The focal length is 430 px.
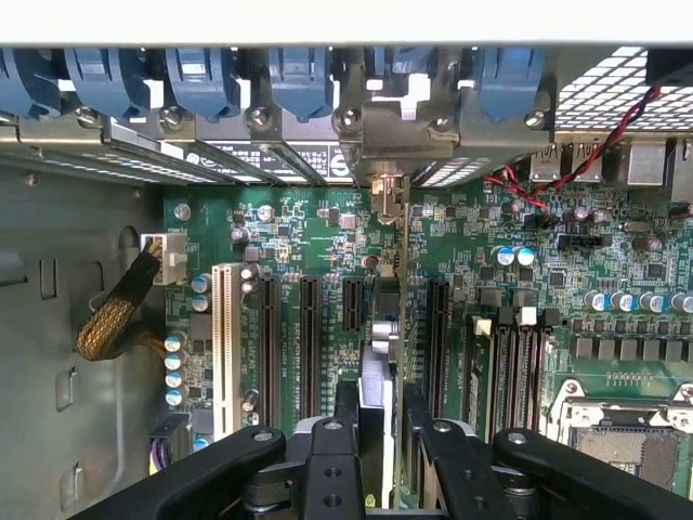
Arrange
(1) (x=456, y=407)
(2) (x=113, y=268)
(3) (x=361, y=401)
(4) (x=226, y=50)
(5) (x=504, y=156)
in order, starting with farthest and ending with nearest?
(1) (x=456, y=407) > (2) (x=113, y=268) > (3) (x=361, y=401) > (5) (x=504, y=156) > (4) (x=226, y=50)

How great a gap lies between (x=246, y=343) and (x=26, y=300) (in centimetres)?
9.8

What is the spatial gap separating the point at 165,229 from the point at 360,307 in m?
0.106

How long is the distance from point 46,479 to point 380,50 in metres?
0.176

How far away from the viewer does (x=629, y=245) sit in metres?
0.202

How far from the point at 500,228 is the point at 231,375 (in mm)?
148

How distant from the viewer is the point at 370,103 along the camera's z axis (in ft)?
0.312

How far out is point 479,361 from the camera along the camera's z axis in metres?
0.208

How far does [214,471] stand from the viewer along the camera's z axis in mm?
86

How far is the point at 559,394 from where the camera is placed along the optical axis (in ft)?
0.683

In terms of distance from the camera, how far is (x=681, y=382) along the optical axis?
206 millimetres

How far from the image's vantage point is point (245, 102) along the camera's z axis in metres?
0.095

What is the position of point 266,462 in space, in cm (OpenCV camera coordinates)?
(-1.8, 4.4, 9.5)

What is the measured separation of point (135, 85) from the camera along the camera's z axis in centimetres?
8.9

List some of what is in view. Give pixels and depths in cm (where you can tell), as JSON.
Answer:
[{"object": "motherboard", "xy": [520, 294], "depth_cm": 20.4}, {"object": "gpu", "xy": [389, 326]}]

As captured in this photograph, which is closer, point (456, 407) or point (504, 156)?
point (504, 156)

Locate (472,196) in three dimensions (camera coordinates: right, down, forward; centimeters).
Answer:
(6.1, -3.3, 20.4)

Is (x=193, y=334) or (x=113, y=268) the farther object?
(x=193, y=334)
